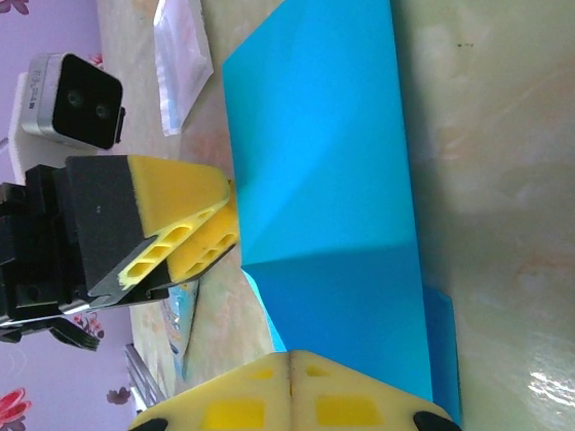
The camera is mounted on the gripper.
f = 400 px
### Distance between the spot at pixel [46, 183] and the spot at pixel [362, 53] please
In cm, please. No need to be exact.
15

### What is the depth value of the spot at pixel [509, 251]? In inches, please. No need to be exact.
4

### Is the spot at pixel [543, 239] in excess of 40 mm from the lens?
Yes

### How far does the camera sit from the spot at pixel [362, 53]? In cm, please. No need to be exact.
13

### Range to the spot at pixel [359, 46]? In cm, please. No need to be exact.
13

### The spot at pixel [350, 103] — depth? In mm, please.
135

